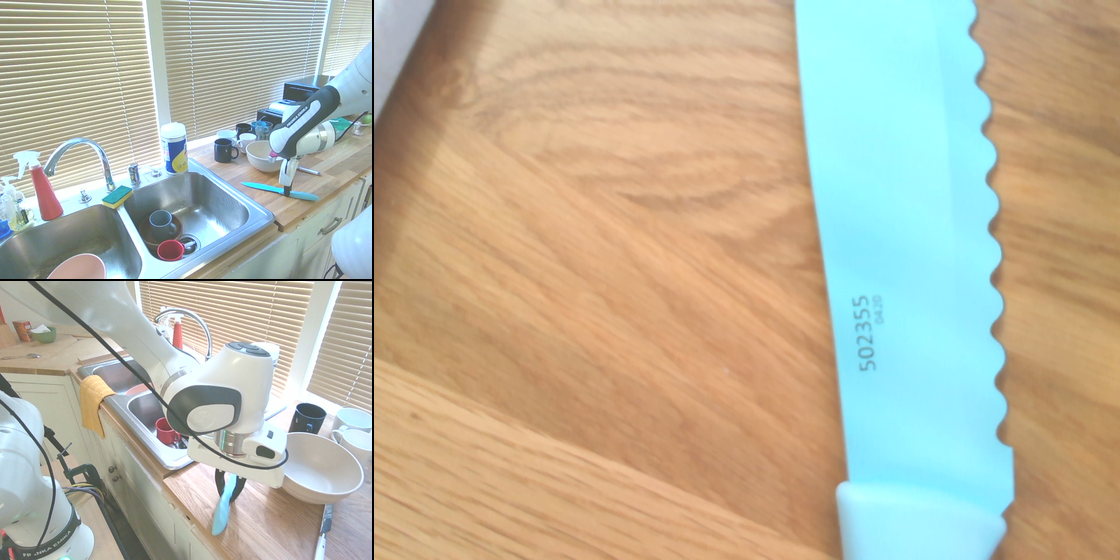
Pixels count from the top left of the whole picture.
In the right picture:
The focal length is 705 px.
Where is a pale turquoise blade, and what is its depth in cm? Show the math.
Location: (910, 233)
Edge pixels: (828, 285), (993, 271)
Apparent size = √((993 - 828)² + (285 - 271)²) = 166 px
True size ≈ 3.3 cm
Distance = focal length · true size / apparent size = 705 · 3.3 / 166 = 14.0 cm
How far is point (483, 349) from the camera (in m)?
0.141
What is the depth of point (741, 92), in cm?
14.2
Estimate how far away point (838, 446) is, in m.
0.142
